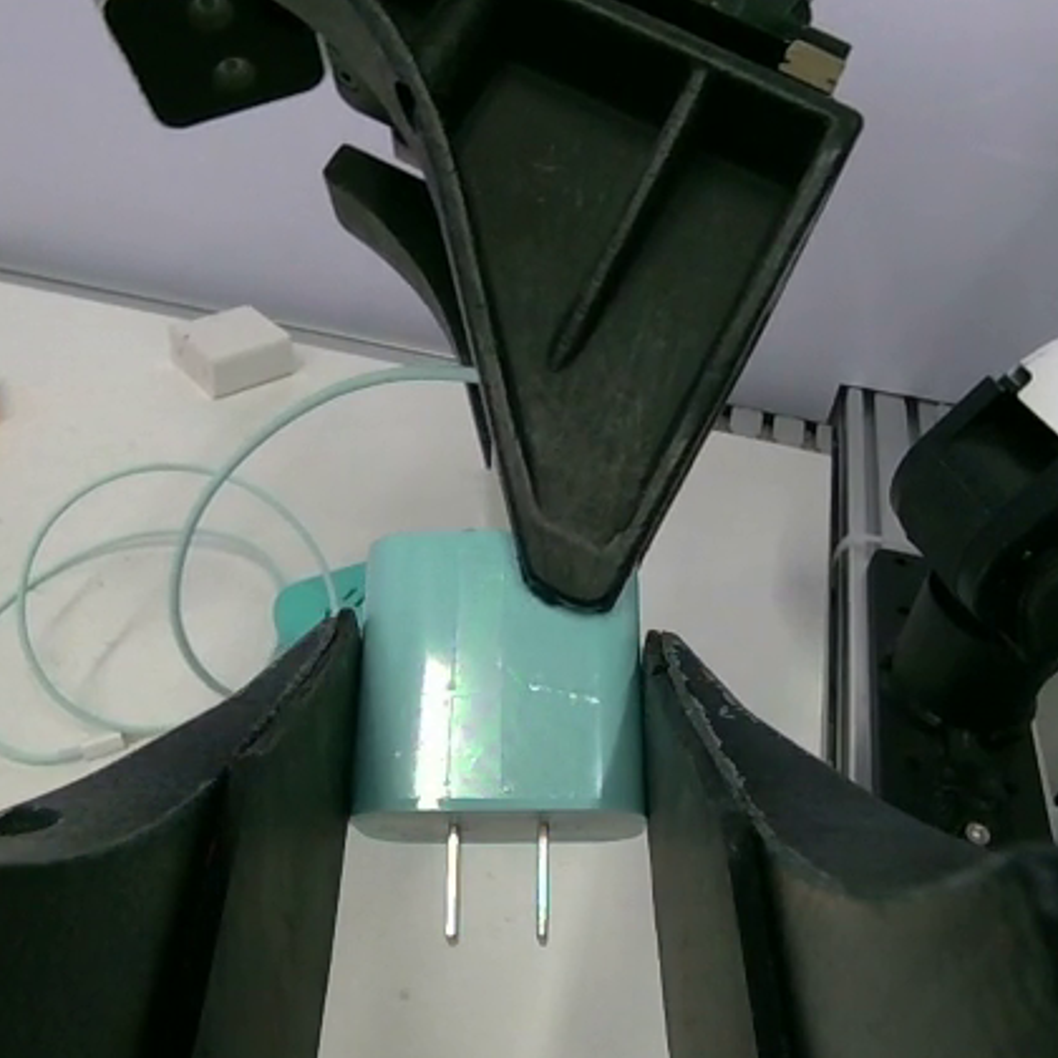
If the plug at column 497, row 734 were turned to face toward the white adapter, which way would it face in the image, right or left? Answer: left
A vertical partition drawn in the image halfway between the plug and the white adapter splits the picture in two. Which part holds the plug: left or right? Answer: right
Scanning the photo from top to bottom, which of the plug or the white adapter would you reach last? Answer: the plug
